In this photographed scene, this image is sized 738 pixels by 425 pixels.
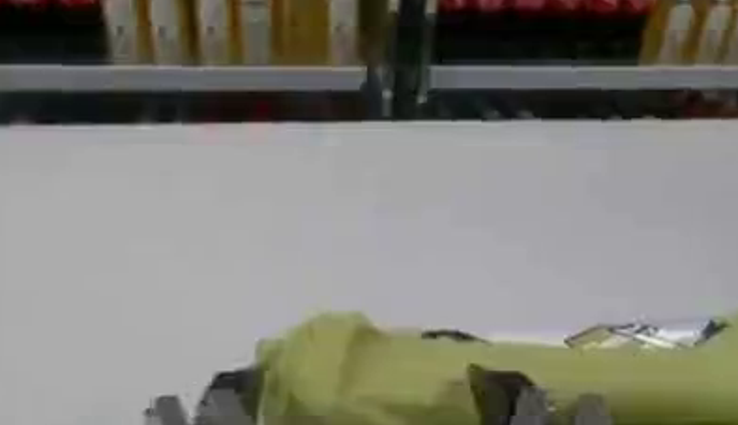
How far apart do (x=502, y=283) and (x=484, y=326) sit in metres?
0.04

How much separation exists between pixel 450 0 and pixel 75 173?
0.80 meters

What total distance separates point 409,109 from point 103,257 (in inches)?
29.12

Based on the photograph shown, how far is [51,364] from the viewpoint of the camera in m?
0.26

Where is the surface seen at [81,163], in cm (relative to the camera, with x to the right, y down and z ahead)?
(-21.8, -3.7, 45.7)

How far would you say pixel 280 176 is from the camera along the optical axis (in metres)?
0.46

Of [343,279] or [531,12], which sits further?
[531,12]

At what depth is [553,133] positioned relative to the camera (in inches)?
23.28

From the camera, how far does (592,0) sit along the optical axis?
112.2cm

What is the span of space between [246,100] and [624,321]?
0.99m

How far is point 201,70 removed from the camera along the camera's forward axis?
1006 mm

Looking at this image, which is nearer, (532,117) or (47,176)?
(47,176)

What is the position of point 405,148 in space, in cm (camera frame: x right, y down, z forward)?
(3.0, -5.4, 52.9)

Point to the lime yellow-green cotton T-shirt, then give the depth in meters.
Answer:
[707, 382], 0.255 meters

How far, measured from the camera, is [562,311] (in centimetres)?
32.5

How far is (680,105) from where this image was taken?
1.39 meters

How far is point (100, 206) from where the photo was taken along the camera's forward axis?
39.5cm
